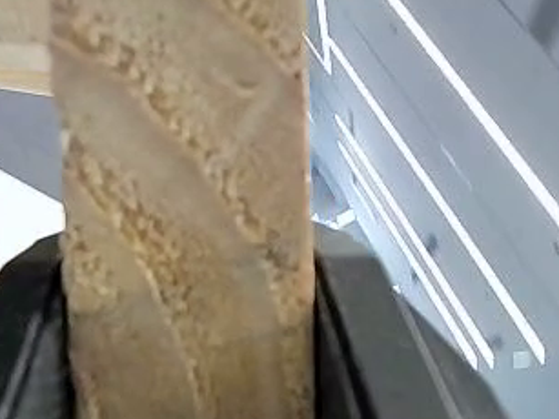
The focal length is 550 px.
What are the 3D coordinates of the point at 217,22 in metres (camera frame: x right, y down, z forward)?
(-0.008, -0.023, 0.067)

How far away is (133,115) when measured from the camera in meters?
0.066

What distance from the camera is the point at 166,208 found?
65 mm

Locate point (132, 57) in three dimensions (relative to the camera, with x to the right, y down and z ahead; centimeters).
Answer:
(-1.8, -1.8, 6.6)

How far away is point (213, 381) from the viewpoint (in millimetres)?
65

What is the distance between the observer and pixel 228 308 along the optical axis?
65mm

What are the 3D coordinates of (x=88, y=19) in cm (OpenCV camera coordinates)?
(-2.3, -2.3, 6.5)

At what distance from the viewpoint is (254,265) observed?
0.214 feet

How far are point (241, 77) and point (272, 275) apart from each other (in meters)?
0.024

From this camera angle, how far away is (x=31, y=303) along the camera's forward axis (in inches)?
2.36

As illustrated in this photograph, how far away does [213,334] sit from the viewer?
65 mm

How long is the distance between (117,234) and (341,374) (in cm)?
3.0

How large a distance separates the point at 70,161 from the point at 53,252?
13 millimetres

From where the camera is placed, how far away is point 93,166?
0.213 ft

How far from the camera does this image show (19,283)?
0.207 feet

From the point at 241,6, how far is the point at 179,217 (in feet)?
0.088
